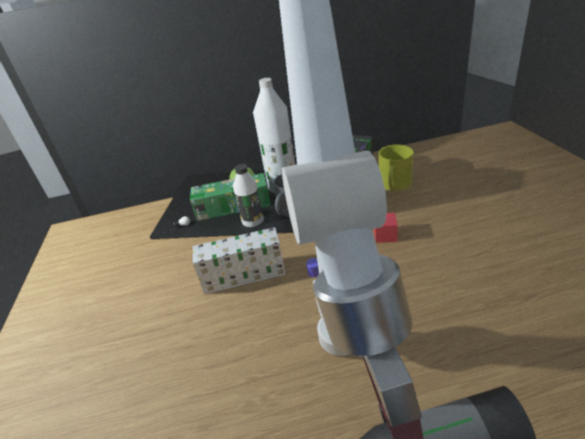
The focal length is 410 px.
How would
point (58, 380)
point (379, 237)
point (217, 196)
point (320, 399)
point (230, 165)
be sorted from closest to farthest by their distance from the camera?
1. point (320, 399)
2. point (58, 380)
3. point (379, 237)
4. point (217, 196)
5. point (230, 165)

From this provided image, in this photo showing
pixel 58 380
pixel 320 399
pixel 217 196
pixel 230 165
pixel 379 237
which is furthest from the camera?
pixel 230 165

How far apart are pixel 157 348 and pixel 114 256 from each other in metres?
0.36

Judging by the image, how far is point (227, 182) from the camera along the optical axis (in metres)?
1.12

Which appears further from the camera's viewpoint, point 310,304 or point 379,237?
point 379,237

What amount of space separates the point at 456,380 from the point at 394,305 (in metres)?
0.42

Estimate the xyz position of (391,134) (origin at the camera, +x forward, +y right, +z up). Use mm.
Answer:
(1635, 399, 340)

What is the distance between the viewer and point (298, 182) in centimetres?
29.0

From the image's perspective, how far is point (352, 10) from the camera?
52.99 inches

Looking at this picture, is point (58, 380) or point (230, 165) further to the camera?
point (230, 165)

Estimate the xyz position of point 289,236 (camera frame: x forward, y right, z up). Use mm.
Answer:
(1005, -8, -42)

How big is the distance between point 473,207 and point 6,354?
107.6 centimetres

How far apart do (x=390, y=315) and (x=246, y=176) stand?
2.363 ft

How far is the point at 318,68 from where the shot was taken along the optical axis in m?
0.33

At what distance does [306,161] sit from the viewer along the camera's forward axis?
31.2cm

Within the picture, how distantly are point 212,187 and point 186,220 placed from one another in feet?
0.37

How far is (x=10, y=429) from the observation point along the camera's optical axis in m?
0.68

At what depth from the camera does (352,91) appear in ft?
4.92

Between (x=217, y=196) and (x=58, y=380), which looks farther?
(x=217, y=196)

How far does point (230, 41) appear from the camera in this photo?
4.322 ft

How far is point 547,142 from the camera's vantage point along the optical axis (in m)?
1.21

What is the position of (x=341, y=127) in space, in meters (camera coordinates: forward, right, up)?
(0.318, 0.038, 0.072)

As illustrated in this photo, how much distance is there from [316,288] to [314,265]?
525 millimetres
